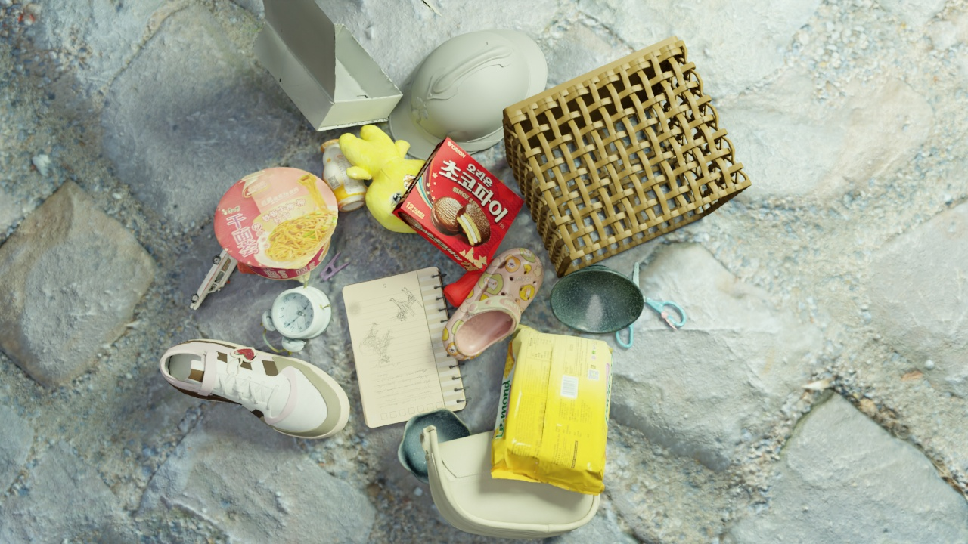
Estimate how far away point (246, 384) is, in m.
0.975
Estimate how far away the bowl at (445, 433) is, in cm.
103.0
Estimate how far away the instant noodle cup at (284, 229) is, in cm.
104.7
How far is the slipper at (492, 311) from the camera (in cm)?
102.1
